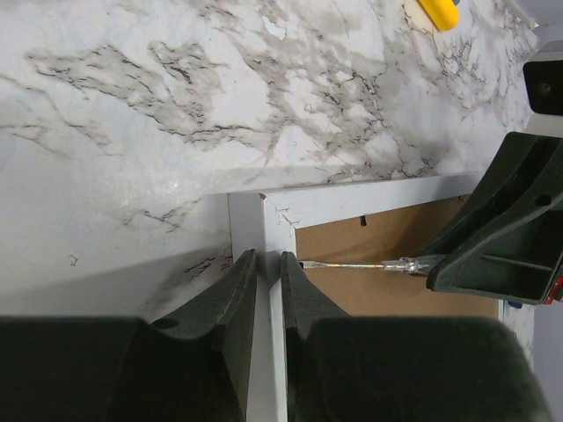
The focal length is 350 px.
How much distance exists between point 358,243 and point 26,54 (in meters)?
0.17

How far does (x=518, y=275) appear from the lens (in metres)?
0.21

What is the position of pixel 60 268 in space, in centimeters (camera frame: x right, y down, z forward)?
(-7.6, 1.8, 11.6)

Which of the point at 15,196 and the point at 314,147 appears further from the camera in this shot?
the point at 314,147

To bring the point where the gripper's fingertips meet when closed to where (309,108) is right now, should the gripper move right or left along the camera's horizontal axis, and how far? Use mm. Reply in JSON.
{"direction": "right", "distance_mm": 21}

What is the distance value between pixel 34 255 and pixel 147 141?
56mm

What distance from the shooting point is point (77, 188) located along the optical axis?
0.12 m

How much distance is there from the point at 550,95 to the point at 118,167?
0.26 m

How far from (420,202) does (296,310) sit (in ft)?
0.60

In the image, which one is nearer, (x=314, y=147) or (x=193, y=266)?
(x=193, y=266)

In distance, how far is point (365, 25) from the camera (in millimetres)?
231

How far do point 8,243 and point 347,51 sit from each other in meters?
0.20

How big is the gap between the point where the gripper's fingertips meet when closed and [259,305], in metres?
0.02

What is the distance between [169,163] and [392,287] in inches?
6.53

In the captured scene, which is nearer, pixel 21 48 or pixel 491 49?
pixel 21 48

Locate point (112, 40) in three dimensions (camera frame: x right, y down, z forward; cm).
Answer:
(-6.3, -6.4, 12.5)

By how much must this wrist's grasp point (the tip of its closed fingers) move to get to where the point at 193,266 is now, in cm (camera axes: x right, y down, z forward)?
(-3.3, 0.4, 0.1)

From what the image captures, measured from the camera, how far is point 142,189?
0.13m

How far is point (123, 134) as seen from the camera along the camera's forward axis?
12.9cm

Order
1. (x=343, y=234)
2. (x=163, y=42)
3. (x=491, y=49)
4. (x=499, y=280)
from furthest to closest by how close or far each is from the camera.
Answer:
(x=491, y=49)
(x=499, y=280)
(x=343, y=234)
(x=163, y=42)

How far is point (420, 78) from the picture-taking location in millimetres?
287

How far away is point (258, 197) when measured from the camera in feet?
0.48

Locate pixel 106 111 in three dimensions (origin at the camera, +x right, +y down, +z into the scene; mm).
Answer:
(-65, -38, 124)

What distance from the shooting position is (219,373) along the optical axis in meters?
0.07

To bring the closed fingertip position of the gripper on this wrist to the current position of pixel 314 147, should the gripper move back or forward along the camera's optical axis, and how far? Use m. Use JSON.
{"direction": "forward", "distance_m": 0.052}

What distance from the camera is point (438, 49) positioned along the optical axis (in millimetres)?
309

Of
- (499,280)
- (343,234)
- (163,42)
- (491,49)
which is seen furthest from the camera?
(491,49)
